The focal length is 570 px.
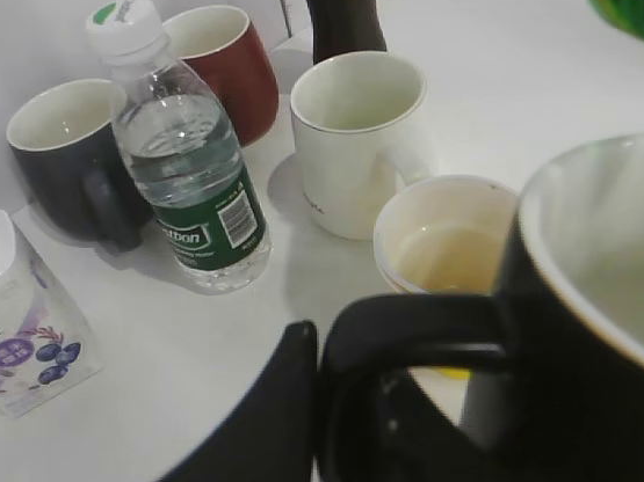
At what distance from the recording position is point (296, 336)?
11.2cm

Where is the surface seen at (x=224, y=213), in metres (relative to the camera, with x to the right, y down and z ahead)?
(-0.052, -0.015, 0.306)

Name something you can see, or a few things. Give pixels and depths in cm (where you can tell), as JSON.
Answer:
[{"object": "maroon mug", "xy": [228, 65], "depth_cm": 40.4}, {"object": "water bottle", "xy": [181, 176]}]

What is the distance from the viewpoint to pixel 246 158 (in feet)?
1.45

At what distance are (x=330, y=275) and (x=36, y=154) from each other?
190 millimetres

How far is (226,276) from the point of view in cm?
33.9

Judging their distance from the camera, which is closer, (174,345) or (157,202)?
(157,202)

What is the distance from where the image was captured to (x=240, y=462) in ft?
0.24

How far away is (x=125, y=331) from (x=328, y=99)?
0.19 m

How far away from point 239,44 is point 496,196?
230mm

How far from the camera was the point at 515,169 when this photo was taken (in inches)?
14.98

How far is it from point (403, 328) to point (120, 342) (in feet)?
0.94

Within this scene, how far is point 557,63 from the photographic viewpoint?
0.45 m

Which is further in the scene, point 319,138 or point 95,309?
point 95,309

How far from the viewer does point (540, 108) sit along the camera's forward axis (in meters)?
0.42

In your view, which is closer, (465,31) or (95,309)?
(95,309)

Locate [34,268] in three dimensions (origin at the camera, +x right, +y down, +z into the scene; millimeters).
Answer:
(-143, 13, 287)

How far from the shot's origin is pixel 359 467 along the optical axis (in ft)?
0.32
